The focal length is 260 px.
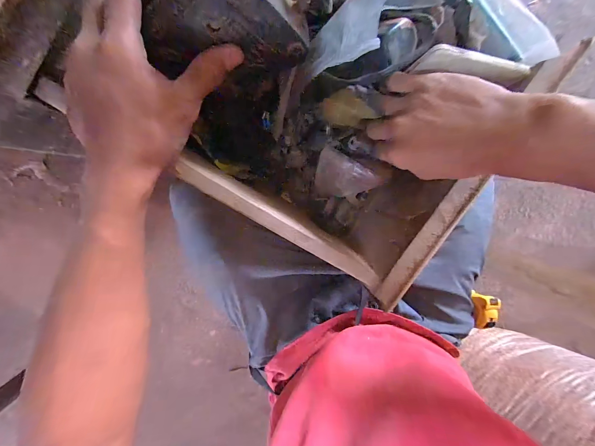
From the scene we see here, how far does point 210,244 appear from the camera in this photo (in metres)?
0.378

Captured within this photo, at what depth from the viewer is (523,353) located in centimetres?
60.4

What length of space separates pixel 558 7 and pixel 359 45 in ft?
2.978

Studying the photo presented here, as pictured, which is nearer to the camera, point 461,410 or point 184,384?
point 461,410

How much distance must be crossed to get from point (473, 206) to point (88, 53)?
1.532 feet

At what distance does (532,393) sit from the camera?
1.761 feet

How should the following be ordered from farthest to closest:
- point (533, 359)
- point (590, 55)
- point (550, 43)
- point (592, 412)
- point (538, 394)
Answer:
point (590, 55) > point (533, 359) > point (538, 394) > point (592, 412) > point (550, 43)

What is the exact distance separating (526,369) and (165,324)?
0.927 m

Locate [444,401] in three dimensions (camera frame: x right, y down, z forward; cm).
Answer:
(14.8, 18.0, 25.7)

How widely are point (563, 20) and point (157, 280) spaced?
4.196 feet

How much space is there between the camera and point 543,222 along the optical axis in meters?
0.752

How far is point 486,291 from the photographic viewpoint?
0.792 metres

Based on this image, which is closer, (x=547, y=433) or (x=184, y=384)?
(x=547, y=433)

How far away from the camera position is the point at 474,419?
0.231 m

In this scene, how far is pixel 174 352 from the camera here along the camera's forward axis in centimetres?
76.3

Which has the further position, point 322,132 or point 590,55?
point 590,55

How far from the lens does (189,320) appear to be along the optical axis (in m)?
0.750

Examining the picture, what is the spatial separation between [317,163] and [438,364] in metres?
0.304

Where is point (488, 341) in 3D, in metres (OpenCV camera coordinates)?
(0.531, 0.329, 0.710)

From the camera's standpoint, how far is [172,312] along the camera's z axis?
73.7 cm

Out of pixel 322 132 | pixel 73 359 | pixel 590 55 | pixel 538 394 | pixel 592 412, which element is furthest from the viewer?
pixel 590 55

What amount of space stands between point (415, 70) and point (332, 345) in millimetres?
353

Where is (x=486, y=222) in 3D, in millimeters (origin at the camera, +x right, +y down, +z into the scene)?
(294, 0, 398)
